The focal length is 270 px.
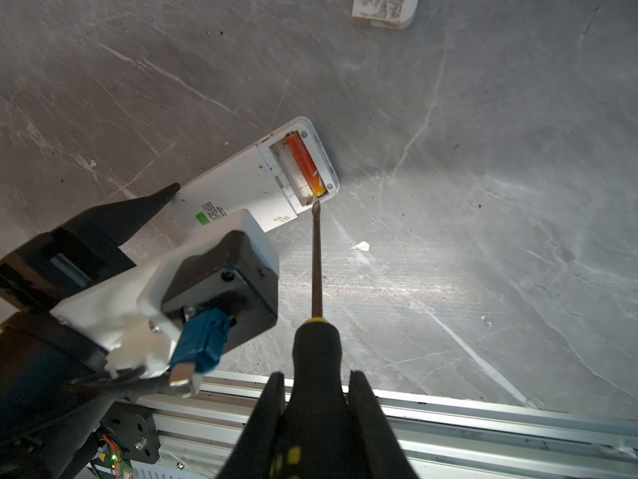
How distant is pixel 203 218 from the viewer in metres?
0.198

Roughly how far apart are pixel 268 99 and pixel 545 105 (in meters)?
0.173

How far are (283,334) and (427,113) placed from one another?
0.198m

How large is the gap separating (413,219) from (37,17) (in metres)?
0.337

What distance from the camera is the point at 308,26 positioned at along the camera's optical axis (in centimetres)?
17.2

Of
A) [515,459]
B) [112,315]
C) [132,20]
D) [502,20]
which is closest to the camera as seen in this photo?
[112,315]

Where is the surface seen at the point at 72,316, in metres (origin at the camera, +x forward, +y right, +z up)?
(0.114, -0.105, -0.031)

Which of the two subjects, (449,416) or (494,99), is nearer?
(494,99)

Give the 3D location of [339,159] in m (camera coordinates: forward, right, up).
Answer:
(0.190, 0.014, 0.053)

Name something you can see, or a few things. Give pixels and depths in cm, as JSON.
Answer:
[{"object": "screwdriver", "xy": [317, 265], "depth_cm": 13.6}]

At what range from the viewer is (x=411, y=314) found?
210 mm

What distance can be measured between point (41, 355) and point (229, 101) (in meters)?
0.172

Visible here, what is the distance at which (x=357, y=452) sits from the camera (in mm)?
66

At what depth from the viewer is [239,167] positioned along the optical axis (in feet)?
0.586

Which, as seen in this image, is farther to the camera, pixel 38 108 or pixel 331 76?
pixel 38 108

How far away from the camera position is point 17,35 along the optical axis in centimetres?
22.1

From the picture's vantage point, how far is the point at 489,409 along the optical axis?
0.217 meters

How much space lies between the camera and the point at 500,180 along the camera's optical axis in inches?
6.77
